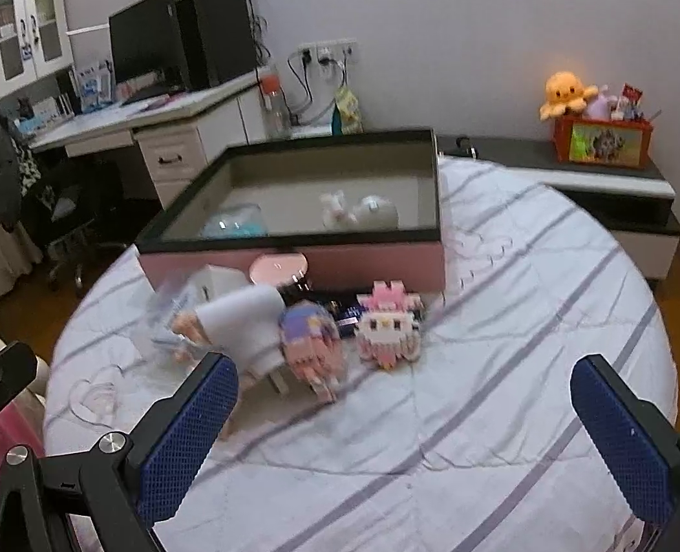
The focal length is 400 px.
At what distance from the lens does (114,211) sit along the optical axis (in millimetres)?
1744

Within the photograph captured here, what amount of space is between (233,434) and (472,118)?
1403mm

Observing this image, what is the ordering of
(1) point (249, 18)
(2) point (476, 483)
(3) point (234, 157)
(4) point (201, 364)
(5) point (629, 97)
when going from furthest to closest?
(1) point (249, 18)
(5) point (629, 97)
(3) point (234, 157)
(2) point (476, 483)
(4) point (201, 364)

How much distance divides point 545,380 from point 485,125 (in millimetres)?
1334

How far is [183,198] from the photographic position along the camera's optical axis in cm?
42.2

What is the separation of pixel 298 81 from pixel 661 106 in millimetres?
1427

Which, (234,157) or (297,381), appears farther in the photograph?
(234,157)

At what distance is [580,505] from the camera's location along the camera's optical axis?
0.503 ft

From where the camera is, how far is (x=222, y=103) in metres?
1.246

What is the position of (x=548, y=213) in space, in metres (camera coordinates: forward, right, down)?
(0.363, 0.211, -0.062)

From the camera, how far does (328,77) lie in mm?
1415

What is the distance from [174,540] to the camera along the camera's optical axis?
17.9 cm

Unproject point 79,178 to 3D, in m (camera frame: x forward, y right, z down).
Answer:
(1.616, -1.301, -0.435)

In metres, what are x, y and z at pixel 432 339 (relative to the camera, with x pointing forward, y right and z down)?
(0.273, 0.064, 0.045)

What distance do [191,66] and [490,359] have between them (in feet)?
4.634

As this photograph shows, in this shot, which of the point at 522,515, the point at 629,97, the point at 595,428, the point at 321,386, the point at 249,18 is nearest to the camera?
the point at 595,428

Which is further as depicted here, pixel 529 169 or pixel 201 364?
pixel 529 169

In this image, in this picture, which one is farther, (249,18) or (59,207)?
(59,207)

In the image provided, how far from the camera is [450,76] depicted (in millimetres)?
1268

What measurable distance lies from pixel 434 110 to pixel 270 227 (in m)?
1.172

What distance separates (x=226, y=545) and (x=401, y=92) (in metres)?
1.482

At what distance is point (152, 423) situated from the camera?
0.262ft

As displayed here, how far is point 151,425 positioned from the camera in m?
0.079
